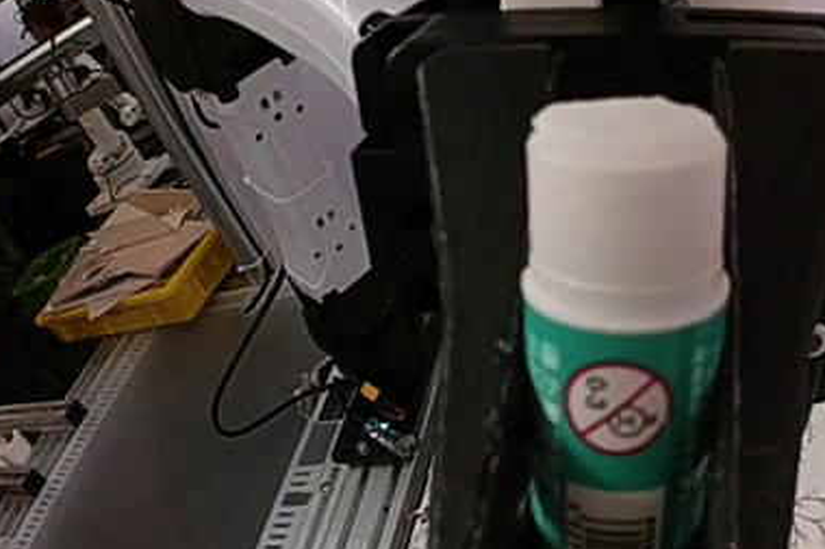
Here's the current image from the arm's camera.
### Suppose the arm on whichever side of the frame is closer handles the small white cap @ (626, 172). Is that the left-side arm?
no

### Pulling the small white cap @ (626, 172) toward the side edge of the photo it's farthest from: left or right?
left

